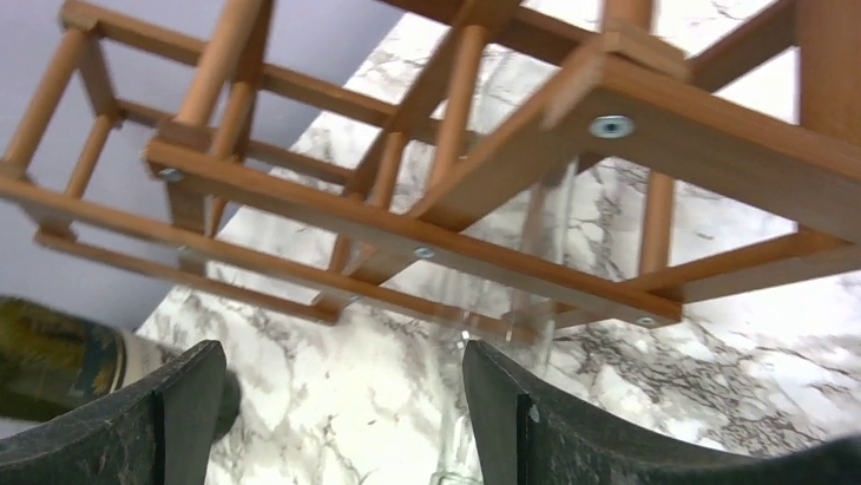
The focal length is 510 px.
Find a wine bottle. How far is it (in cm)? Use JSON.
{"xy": [15, 360], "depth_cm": 29.3}
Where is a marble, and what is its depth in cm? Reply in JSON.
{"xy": [737, 380], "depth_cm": 26.7}
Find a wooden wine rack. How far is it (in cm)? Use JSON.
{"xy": [782, 165], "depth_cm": 11.4}
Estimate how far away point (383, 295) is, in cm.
30.0
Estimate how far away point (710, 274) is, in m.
0.19
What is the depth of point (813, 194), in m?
0.12
